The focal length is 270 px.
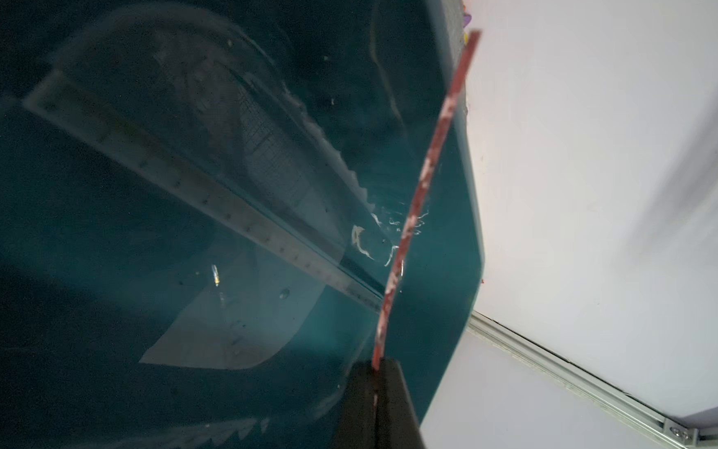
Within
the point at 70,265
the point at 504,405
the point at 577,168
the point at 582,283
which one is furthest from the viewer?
the point at 504,405

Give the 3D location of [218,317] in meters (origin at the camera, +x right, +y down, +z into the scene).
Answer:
(-0.060, 0.037, 0.120)

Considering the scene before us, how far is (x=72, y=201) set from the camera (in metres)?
0.076

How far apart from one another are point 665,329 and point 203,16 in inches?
21.24

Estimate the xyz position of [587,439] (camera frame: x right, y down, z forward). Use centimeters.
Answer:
(42.2, 37.2, 50.3)

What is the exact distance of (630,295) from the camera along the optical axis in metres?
0.338

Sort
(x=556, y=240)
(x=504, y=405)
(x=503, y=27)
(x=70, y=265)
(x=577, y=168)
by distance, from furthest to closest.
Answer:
(x=504, y=405)
(x=556, y=240)
(x=577, y=168)
(x=503, y=27)
(x=70, y=265)

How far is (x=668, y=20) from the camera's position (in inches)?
6.26

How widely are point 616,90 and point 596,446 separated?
60.4 cm

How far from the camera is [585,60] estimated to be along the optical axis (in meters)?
0.198

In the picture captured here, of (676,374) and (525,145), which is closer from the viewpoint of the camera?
(525,145)

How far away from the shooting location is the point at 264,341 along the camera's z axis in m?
0.145

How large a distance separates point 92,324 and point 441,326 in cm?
19.7

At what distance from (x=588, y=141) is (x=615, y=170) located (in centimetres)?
3.8

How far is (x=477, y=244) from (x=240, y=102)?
0.142 m

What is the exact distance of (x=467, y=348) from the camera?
63.4 centimetres

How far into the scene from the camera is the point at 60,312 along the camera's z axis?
81 millimetres

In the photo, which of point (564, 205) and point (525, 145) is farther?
point (564, 205)

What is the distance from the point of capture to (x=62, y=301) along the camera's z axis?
81 millimetres

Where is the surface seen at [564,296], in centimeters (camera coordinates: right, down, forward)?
(31.6, 10.3, 41.6)

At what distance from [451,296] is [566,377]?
1.771 feet

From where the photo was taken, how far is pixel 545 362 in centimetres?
57.5

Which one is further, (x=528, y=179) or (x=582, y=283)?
(x=582, y=283)
